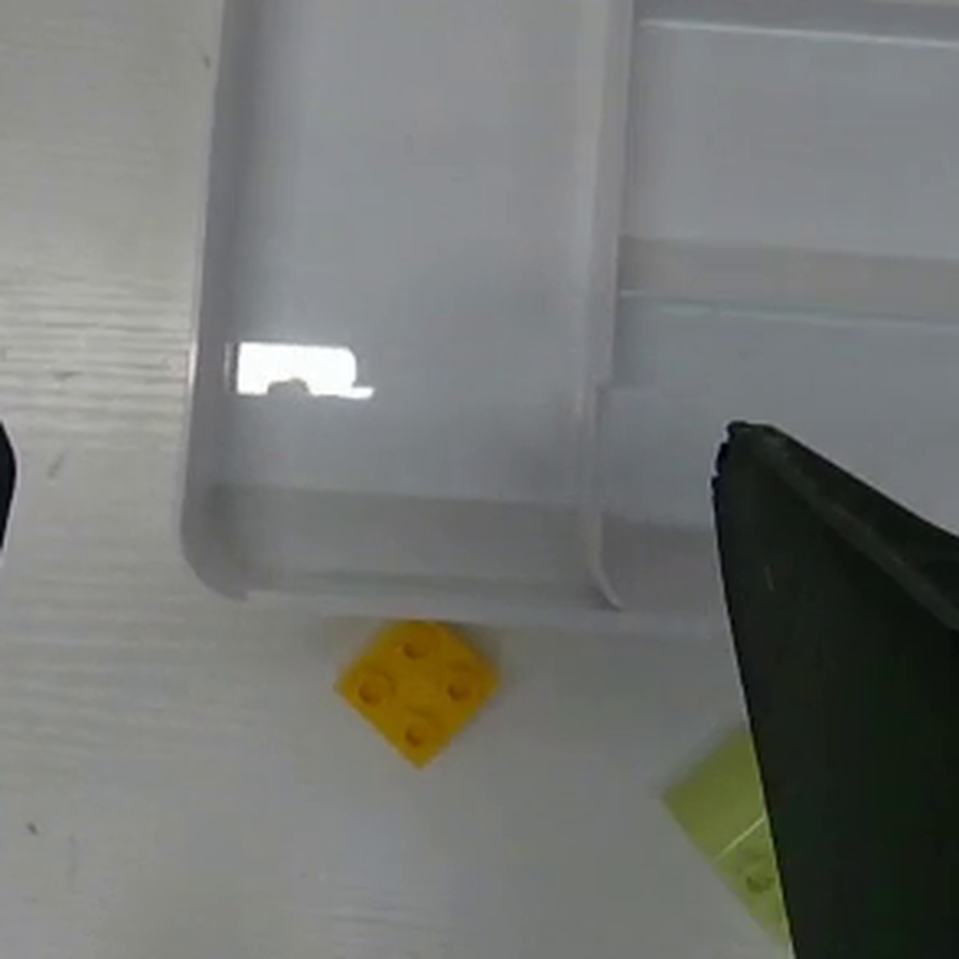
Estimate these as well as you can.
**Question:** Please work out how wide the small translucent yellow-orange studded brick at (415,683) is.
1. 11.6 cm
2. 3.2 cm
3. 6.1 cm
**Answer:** 2

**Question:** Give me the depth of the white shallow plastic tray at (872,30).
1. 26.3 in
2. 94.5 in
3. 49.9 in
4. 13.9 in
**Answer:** 4

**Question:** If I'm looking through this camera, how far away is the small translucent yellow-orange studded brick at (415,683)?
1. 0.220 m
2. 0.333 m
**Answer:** 2

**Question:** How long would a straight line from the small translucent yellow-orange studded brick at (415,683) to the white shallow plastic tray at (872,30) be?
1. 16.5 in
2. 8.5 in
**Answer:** 2

